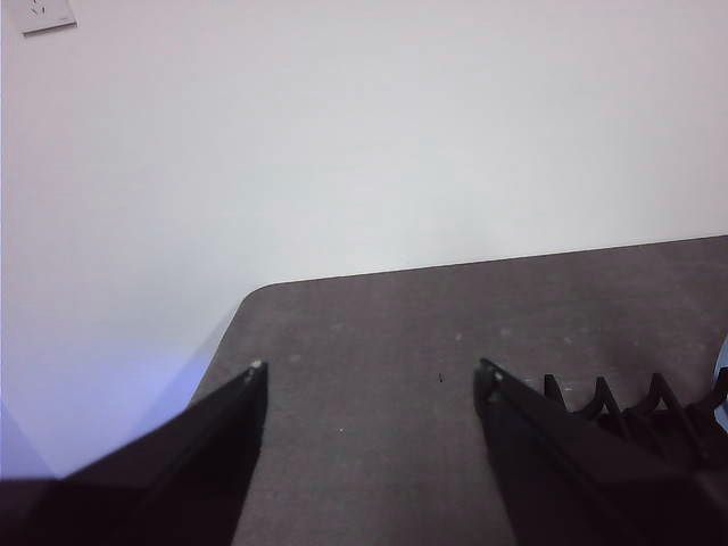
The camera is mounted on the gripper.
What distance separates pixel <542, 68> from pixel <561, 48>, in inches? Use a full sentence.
As the crow flies, pixel <542, 68> to pixel <561, 48> is 1.4 inches.
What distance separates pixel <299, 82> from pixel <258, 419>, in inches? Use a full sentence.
As the crow flies, pixel <299, 82> to pixel <258, 419> is 28.1 inches.
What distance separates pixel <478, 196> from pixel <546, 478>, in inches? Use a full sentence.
As the crow flies, pixel <478, 196> to pixel <546, 478> is 30.7 inches.
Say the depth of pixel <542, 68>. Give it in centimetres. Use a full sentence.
Pixel <542, 68> is at a depth of 73.0 centimetres.
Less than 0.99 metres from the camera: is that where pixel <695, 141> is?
Yep
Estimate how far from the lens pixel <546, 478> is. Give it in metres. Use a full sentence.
The camera is separated from pixel <546, 478> by 0.092 metres.
